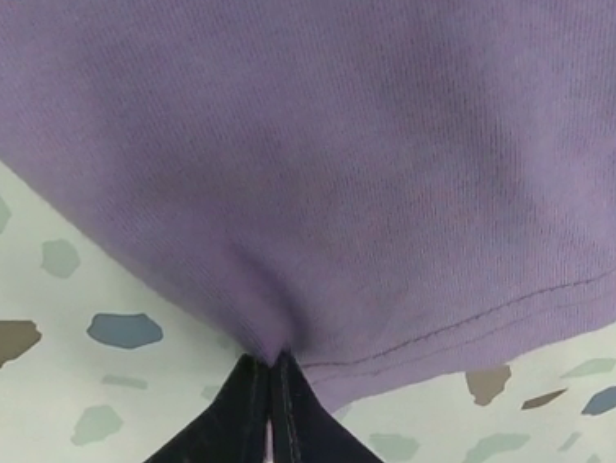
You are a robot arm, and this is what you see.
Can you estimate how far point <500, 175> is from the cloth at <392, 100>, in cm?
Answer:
approximately 3 cm
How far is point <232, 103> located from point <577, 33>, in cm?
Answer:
approximately 6 cm
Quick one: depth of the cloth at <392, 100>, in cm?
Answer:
approximately 11 cm
